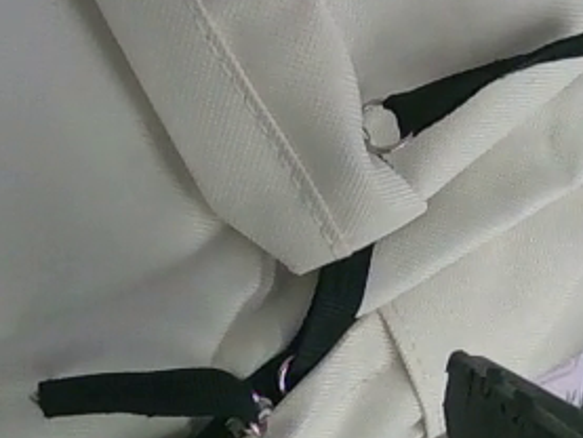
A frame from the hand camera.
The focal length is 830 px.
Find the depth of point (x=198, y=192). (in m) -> 0.17
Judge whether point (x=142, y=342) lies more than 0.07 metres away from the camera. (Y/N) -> Y
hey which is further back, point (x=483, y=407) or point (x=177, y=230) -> point (x=177, y=230)
